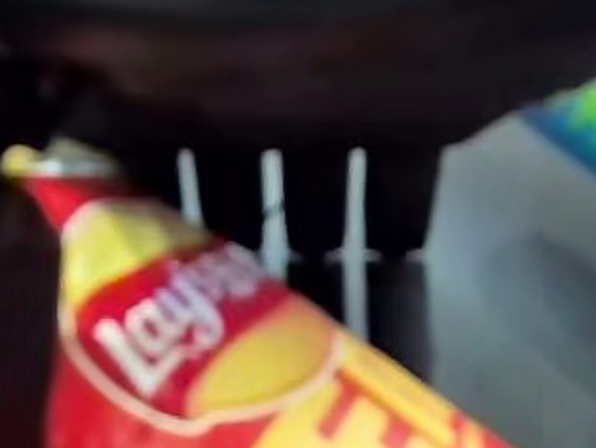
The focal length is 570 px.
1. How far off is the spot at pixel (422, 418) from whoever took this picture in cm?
9.4 centimeters
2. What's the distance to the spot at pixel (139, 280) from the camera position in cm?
9.2 centimeters
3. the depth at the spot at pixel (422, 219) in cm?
12.9 centimeters
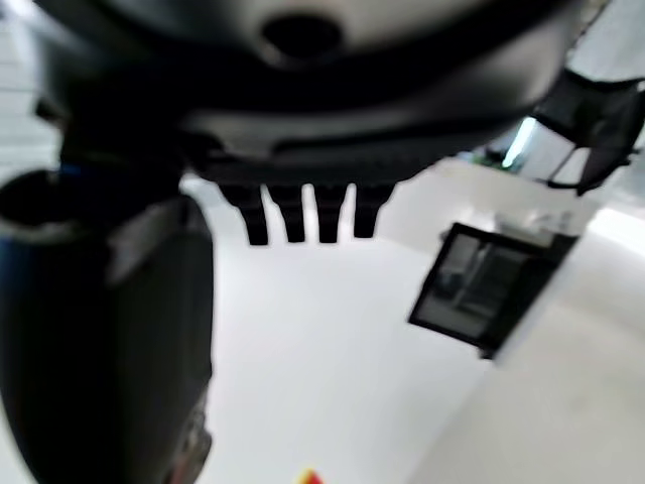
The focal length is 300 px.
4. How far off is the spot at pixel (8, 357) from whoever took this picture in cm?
5.9 centimeters
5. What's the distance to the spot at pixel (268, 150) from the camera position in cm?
6.4 centimeters
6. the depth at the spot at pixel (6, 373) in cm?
5.9 centimeters
